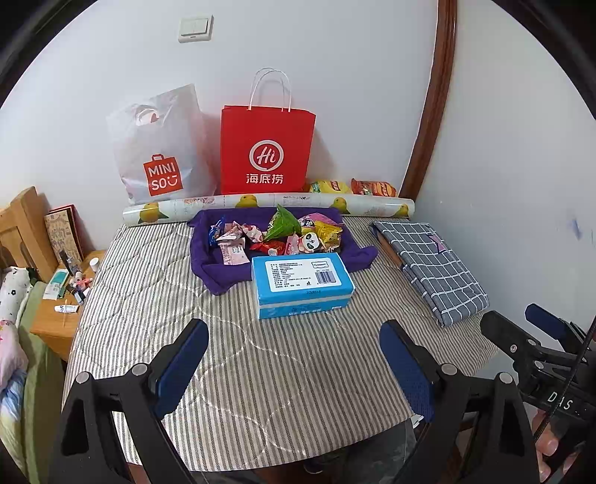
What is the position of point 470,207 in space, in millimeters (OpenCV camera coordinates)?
(576, -167, 570)

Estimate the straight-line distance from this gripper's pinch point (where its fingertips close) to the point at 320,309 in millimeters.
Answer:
256

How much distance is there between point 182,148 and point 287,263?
0.35 metres

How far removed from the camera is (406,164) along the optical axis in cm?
77.0

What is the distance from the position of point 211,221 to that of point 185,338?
1.497 ft

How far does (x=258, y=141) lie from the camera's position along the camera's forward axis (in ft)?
1.60

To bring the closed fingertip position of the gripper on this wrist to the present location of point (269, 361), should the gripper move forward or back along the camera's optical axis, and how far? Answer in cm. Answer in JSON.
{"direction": "forward", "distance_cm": 17.2}

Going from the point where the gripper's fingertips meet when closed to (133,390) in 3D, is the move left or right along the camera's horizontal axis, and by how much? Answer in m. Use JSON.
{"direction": "left", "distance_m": 0.055}

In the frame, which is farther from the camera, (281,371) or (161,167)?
(161,167)

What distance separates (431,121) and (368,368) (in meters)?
0.83

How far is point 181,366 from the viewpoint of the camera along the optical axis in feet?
0.26

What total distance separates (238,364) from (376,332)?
230 millimetres

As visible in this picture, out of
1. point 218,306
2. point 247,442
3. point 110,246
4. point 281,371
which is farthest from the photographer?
point 110,246

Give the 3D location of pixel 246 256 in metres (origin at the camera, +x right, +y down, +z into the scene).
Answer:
(-0.091, -0.003, 0.434)

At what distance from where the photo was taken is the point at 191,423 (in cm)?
21.2

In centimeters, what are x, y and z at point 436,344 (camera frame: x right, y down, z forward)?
(26.9, 16.4, 35.0)

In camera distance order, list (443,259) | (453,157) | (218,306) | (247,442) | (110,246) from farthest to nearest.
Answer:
(453,157) > (443,259) > (110,246) > (218,306) > (247,442)

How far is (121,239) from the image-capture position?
443mm

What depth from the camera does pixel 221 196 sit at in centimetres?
51.9

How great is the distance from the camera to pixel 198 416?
22.2 cm

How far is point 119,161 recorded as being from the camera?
397 mm

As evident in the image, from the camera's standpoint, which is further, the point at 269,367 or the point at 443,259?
the point at 443,259

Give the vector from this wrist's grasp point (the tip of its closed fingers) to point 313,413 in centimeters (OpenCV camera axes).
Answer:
(2.6, 16.9, 12.1)

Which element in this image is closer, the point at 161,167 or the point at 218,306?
the point at 218,306

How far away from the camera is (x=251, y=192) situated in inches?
22.98

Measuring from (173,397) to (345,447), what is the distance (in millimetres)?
291

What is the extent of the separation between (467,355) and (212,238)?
0.58 metres
